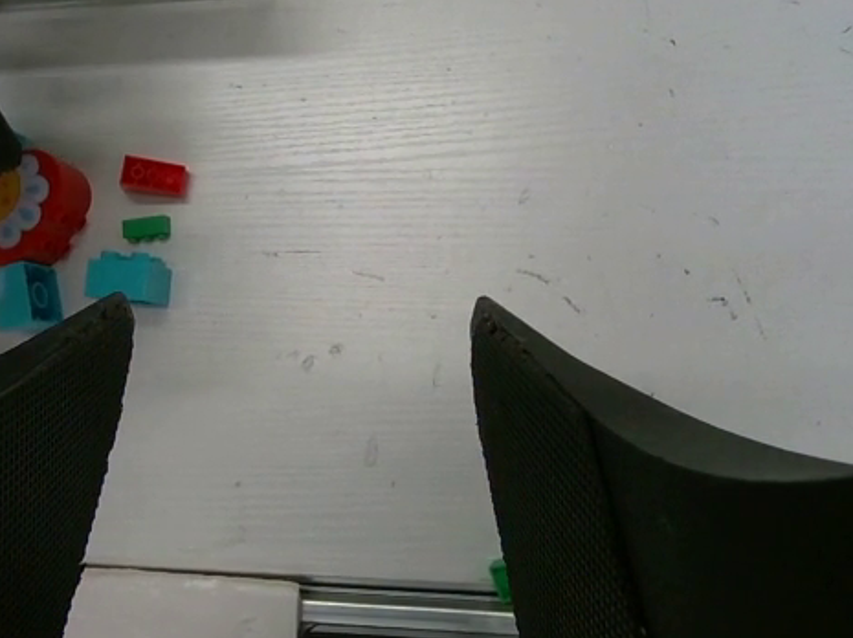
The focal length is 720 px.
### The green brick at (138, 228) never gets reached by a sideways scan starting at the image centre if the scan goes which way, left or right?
right

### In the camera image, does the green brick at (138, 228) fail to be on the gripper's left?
no

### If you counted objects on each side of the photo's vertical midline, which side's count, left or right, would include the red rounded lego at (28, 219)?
left

